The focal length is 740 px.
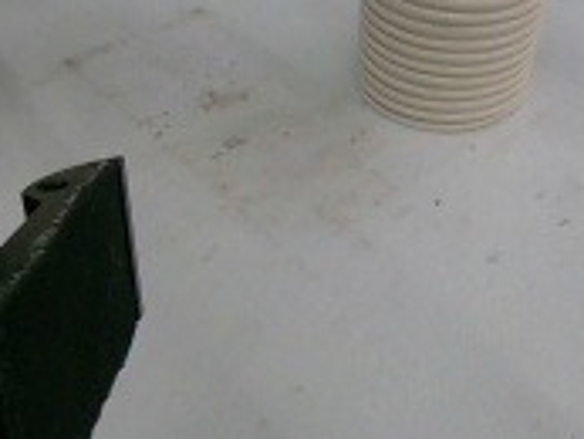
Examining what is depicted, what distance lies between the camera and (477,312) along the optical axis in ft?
0.738

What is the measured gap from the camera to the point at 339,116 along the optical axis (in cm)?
30.0

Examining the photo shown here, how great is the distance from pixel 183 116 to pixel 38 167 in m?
0.060

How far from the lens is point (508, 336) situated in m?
0.218

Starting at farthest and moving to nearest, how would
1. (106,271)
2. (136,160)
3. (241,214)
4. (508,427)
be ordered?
(136,160)
(241,214)
(508,427)
(106,271)

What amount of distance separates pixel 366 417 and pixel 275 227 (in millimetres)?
80

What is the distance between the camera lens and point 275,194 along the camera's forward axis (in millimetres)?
268

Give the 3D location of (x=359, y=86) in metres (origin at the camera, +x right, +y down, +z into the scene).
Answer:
(0.029, -0.056, 0.308)

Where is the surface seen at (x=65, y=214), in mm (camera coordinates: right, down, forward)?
(-28, -1, 92)

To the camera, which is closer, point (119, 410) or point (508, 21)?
point (119, 410)

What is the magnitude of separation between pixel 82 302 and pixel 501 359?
151 mm

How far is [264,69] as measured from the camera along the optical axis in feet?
1.076

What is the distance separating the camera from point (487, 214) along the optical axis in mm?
256

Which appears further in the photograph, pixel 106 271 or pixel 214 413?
pixel 214 413

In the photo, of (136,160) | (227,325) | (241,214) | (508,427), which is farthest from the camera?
(136,160)

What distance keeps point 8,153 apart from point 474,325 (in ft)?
0.617

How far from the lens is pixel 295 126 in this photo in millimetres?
296

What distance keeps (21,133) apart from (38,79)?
3.8 centimetres

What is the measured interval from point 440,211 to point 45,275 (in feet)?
0.632

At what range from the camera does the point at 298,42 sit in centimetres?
34.3

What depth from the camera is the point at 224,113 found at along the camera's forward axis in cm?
30.5

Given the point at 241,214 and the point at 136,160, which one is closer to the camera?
the point at 241,214

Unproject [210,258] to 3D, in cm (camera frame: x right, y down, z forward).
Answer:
(-2.7, 1.3, 24.6)
